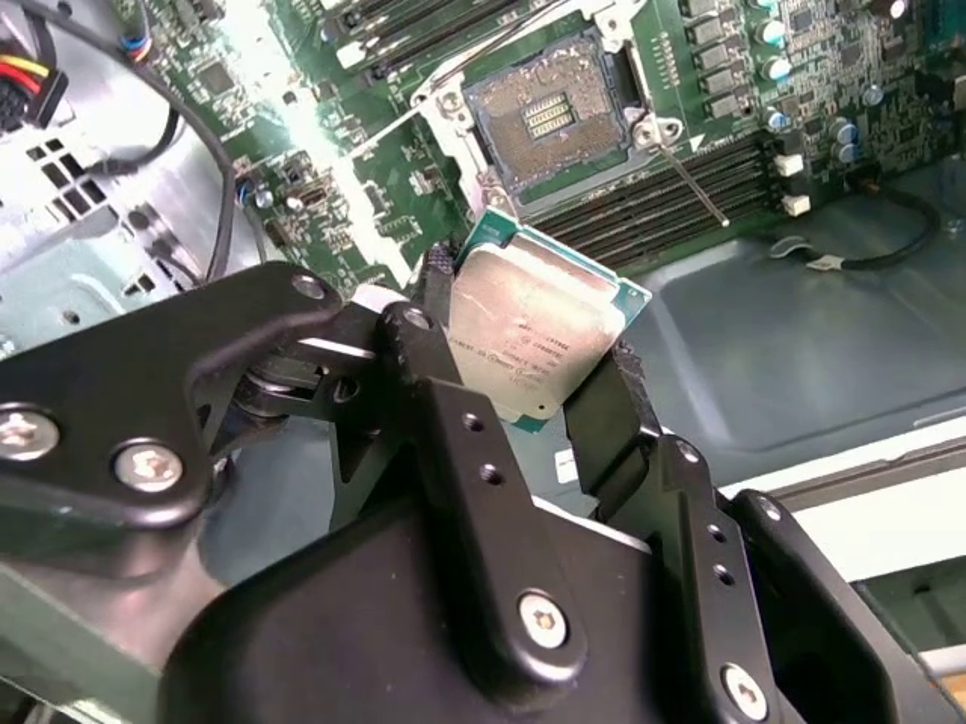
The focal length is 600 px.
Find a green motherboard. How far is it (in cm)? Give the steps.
Pixel: (551, 109)
Edges: (225, 146), (951, 146)
Size in the image = 951 − 225 = 726 px
Actual size ≈ 32.1 cm
Distance = focal length × actual size ÷ size in the image = 600 × 32.1 ÷ 726 = 26.5 cm
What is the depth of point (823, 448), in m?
0.183
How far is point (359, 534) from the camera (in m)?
0.072
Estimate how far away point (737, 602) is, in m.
0.083
